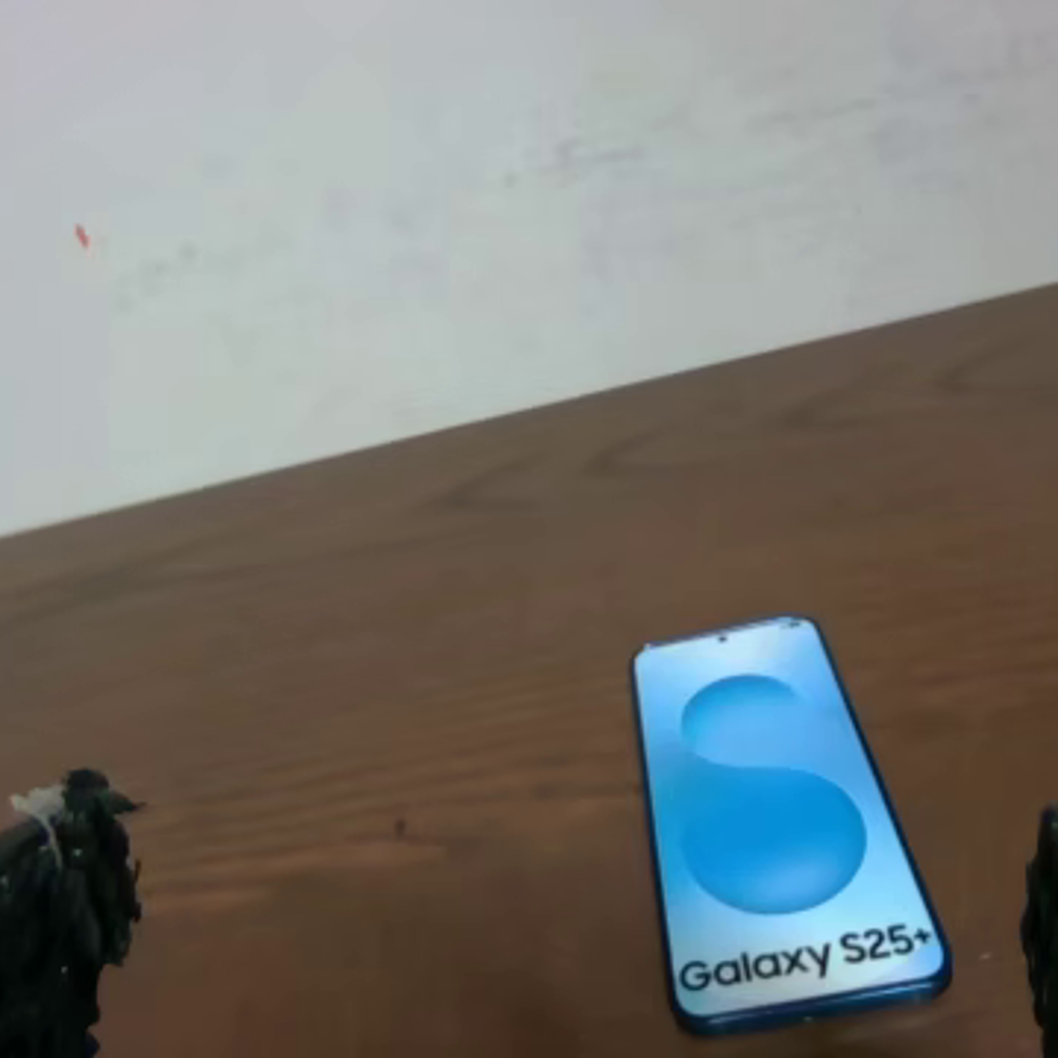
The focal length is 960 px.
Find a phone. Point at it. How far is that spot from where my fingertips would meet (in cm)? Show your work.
Where the fingertips would meet: pixel (577, 868), depth ≈ 9.5 cm
Phone: pixel (803, 936), depth ≈ 26.0 cm
Forward = object depth − fingertip depth = 26.0 − 9.5 = 16.5 cm
Right of the fingertips ≈ 6.0 cm
Down from the fingertips ≈ 7.7 cm
Straight-line distance = √(forward² + right² + down²) = √(16.5² + 6.0² + 7.7²) = 19.2 cm
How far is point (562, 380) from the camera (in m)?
0.607
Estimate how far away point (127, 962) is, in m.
0.308
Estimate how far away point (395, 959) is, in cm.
28.9
